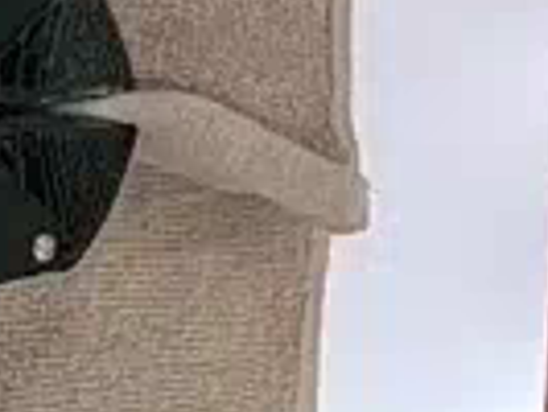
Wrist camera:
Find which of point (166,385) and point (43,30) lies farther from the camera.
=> point (166,385)
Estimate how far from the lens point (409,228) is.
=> 0.324 m
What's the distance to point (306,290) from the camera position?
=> 0.273 m
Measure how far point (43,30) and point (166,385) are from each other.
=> 0.101 m
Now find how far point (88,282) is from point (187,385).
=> 0.041 m
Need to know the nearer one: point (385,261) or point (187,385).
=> point (187,385)
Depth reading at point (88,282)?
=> 0.224 m
